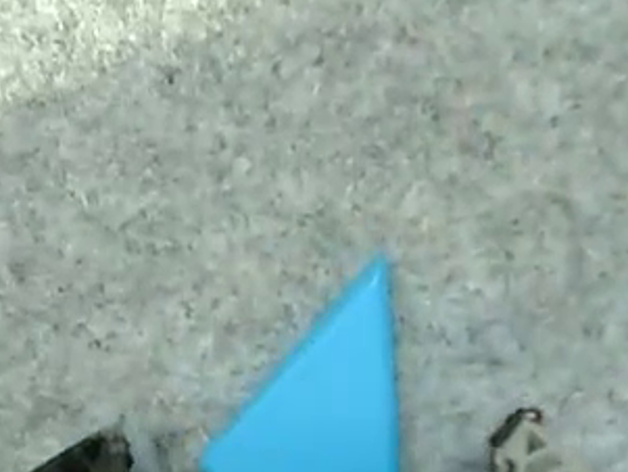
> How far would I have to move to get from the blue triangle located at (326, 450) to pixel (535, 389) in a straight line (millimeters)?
Approx. 28 mm
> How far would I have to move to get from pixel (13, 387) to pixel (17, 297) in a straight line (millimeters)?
Approx. 12 mm
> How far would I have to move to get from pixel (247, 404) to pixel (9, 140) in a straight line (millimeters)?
Approx. 46 mm
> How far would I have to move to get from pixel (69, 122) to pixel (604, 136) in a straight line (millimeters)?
Approx. 66 mm
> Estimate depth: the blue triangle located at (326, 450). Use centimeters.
Approx. 11.3 cm
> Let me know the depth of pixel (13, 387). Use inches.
Approx. 4.8 in
